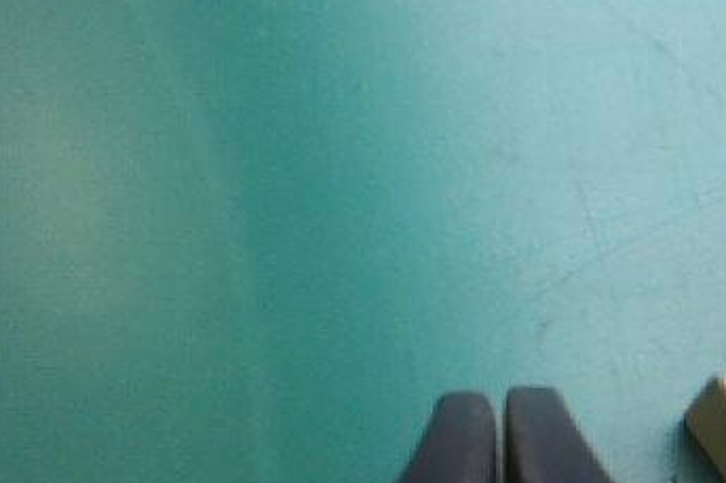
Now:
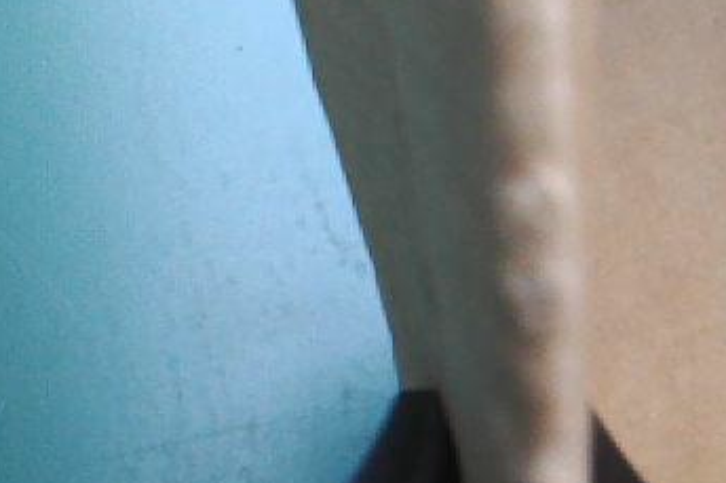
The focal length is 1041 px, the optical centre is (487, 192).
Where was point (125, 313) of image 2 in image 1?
out of view
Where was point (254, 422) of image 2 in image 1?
out of view
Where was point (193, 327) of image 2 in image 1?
out of view
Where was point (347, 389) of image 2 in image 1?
out of view
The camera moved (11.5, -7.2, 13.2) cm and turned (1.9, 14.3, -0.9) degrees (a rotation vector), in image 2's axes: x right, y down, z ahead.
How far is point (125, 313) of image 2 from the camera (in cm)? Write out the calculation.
In image 1: out of view, so can't triangulate
Estimated depth ≈ 34.9 cm
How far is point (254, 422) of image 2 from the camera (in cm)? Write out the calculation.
In image 1: out of view, so can't triangulate
Estimated depth ≈ 34.3 cm
